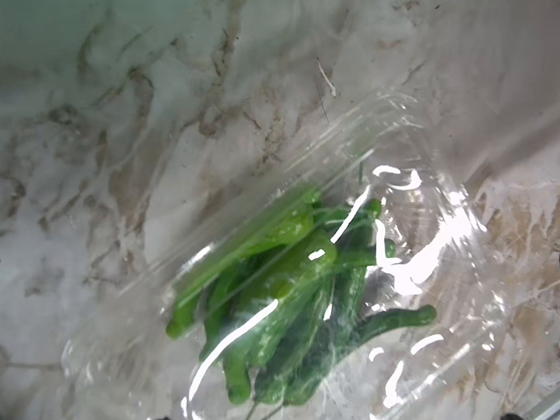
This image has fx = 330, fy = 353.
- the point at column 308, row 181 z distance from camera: 7.4 inches
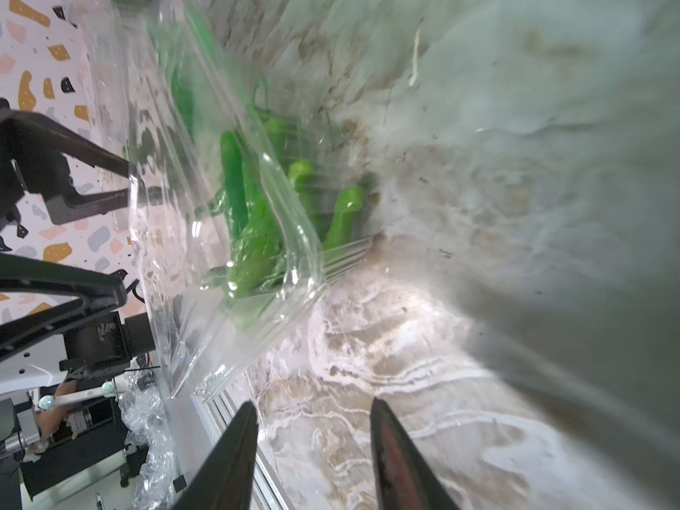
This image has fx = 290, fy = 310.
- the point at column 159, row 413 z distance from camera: 27.8 inches
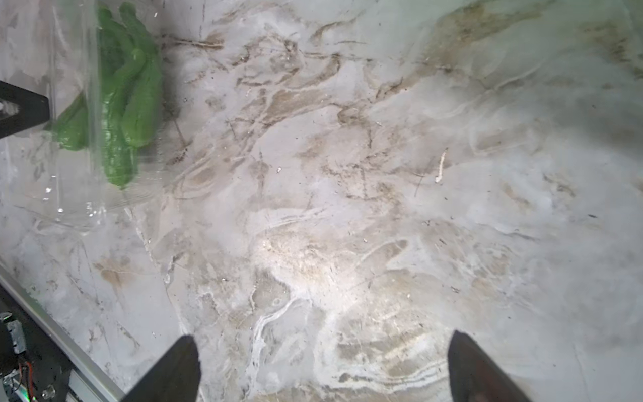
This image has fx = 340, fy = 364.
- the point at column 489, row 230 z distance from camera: 7.4 inches
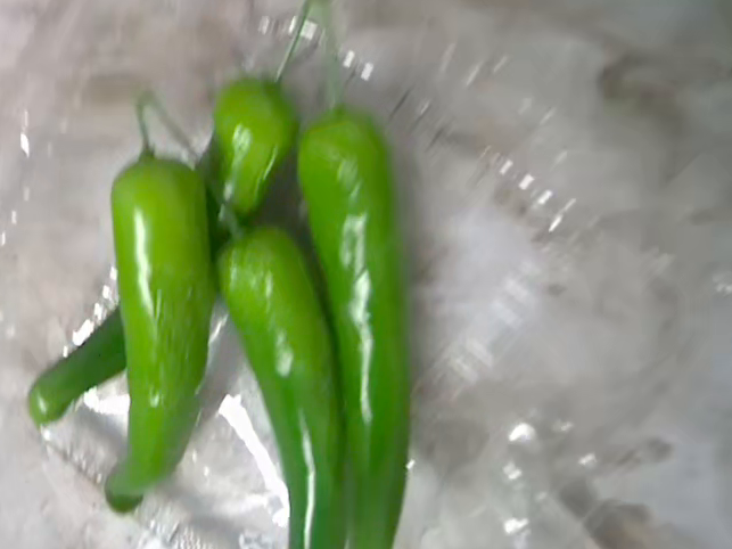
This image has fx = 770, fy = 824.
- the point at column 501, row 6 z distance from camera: 7.4 inches
